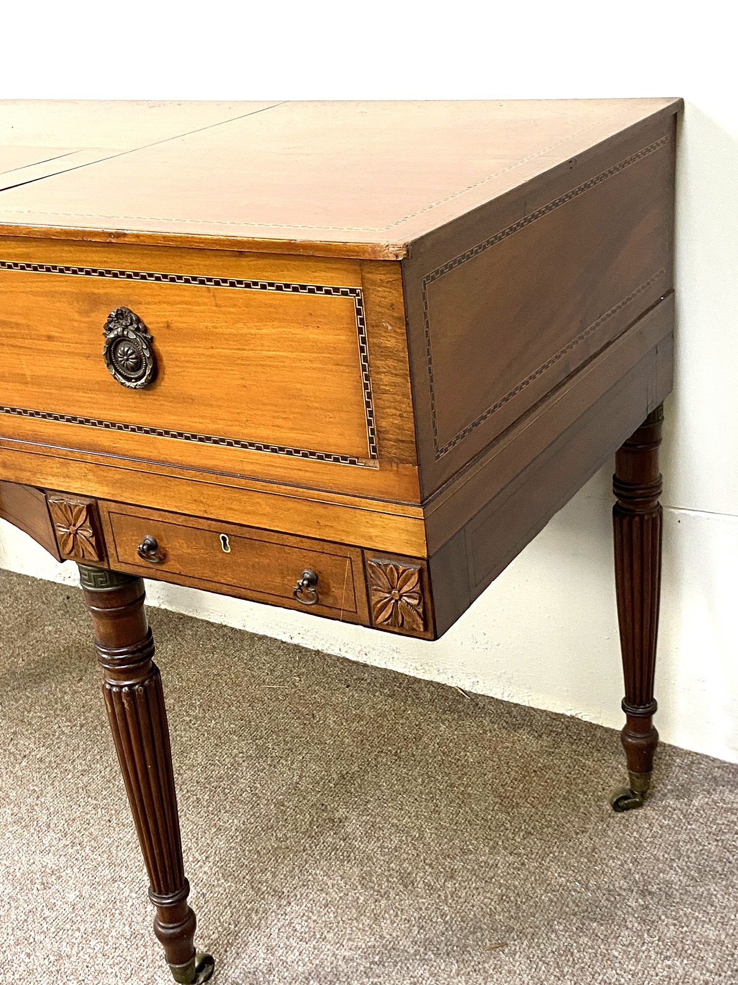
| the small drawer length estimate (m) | 0.3 |
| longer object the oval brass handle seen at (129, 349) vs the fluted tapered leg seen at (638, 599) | fluted tapered leg |
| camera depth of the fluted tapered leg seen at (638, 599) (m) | 2.3 |
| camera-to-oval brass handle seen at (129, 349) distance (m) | 1.7 |
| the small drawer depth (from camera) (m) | 1.8 |
